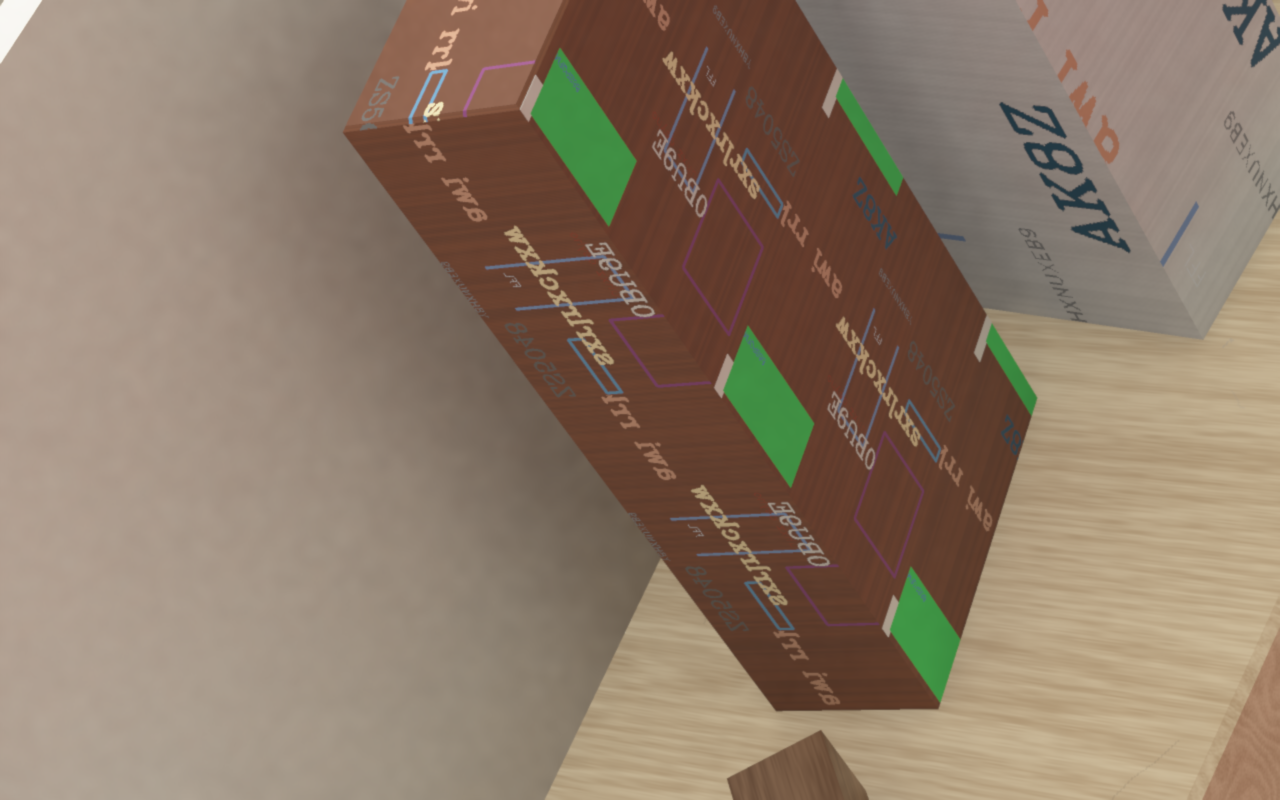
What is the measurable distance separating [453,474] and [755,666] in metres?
0.076

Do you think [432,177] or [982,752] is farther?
[982,752]

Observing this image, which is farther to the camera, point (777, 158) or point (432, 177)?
point (777, 158)

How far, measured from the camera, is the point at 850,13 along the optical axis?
737mm

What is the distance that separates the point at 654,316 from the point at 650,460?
47 millimetres

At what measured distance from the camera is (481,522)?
753mm

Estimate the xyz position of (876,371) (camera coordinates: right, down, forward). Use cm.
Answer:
(4.8, -0.6, 72.0)

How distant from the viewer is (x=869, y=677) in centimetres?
73.2

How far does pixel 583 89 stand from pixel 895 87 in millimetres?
133

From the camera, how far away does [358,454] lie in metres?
0.720

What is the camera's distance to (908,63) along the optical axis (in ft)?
2.430

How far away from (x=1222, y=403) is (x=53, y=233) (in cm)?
25.6

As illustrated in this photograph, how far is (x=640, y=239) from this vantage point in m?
0.649

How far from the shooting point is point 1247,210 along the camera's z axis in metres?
0.773

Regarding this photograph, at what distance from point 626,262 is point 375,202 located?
0.315 feet

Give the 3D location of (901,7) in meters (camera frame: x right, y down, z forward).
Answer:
(0.054, -0.081, 0.725)

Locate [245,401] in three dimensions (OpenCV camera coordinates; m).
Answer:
(-0.078, 0.000, 0.693)

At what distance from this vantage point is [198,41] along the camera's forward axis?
26.81 inches

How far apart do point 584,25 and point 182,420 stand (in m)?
0.114

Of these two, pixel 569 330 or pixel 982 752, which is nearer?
pixel 569 330

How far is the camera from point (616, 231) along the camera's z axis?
64.2cm
